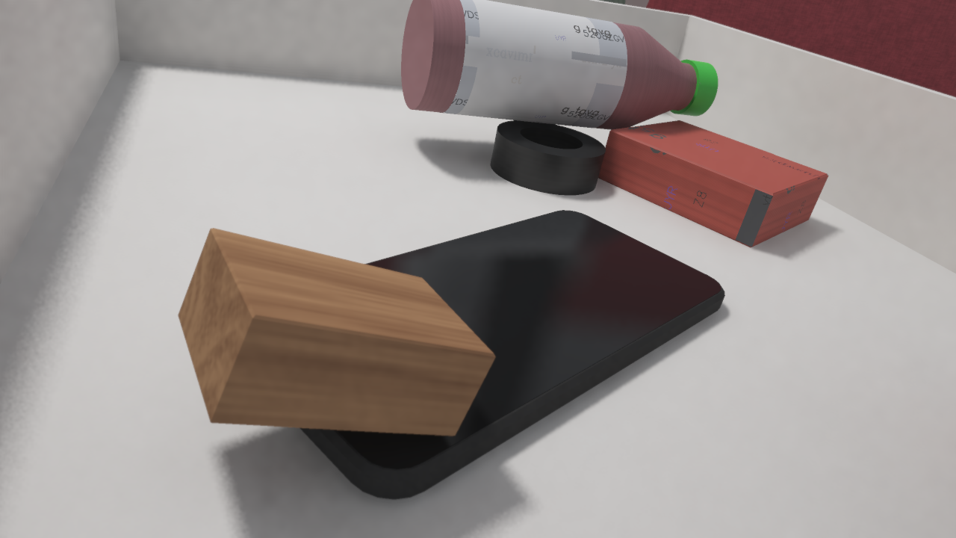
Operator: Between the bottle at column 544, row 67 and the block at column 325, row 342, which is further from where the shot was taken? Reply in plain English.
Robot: Farther: the bottle
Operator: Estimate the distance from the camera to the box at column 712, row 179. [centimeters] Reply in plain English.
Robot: 29.8 cm from the camera.
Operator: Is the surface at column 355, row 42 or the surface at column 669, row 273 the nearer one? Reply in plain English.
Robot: The surface at column 669, row 273 sits closer.
